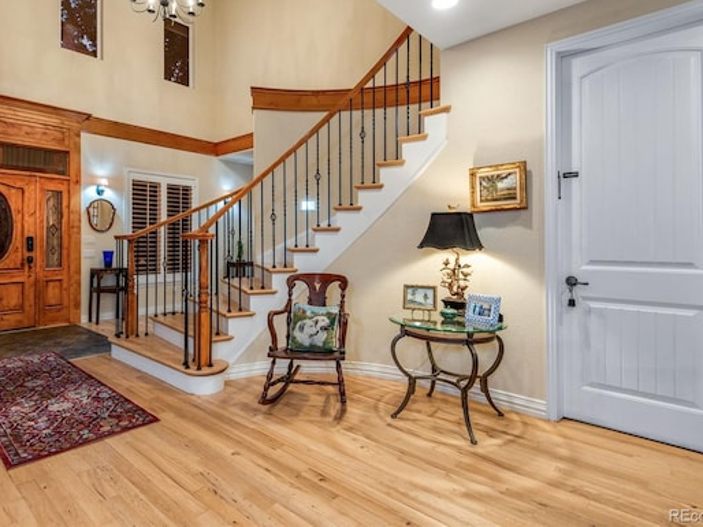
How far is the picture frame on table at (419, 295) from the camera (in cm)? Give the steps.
Endpoints: (403, 297), (437, 297)
True span ~ 27.2 cm
Span in the image = 437 - 403 = 34 px
Focal length ~ 410 px
Distance from the camera = focal length * true span / span in the image = 410 * 27.2 / 34 = 328.0 cm
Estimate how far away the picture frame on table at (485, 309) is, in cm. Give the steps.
Endpoints: (464, 315), (501, 315)
True span ~ 24.6 cm
Span in the image = 501 - 464 = 37 px
Distance from the camera = focal length * true span / span in the image = 410 * 24.6 / 37 = 272.6 cm
